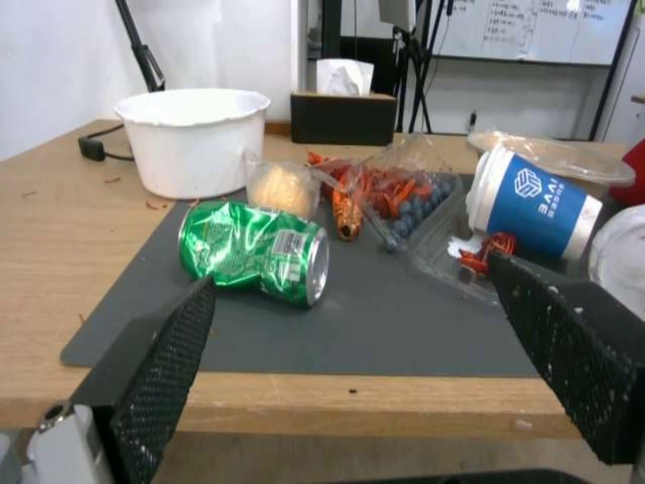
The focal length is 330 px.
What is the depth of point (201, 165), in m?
0.451
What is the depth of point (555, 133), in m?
2.821
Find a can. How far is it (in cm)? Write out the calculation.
Position in the image: (269, 251)
Edge pixels: (179, 232), (328, 267)
Apparent size = √((328 - 179)² + (267 - 232)²) = 153 px
Real size ≈ 14.5 cm
Depth = focal length · real size / apparent size = 330 · 14.5 / 153 = 31.3 cm
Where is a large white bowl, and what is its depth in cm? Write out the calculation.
Position in the image: (189, 135)
Edge pixels: (131, 145), (262, 141)
Apparent size = √((262 - 131)² + (145 - 141)²) = 131 px
Real size ≈ 18.2 cm
Depth = focal length · real size / apparent size = 330 · 18.2 / 131 = 45.8 cm
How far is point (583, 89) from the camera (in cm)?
268.4
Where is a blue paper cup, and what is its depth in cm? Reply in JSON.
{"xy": [516, 199], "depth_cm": 36.7}
